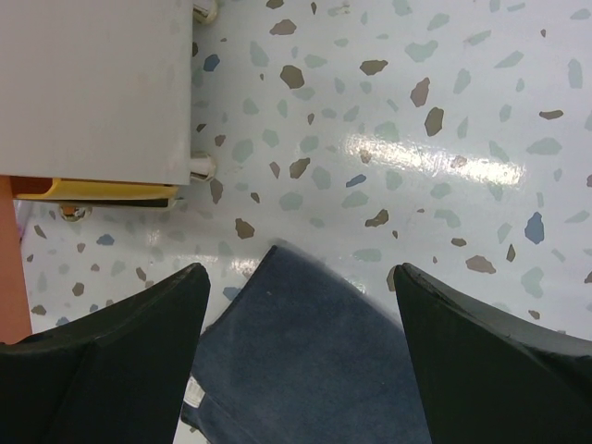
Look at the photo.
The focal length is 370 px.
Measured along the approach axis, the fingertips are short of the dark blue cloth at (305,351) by 3 centimetres.
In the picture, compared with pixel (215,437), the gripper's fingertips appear higher.
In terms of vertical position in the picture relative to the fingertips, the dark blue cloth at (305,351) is further down.
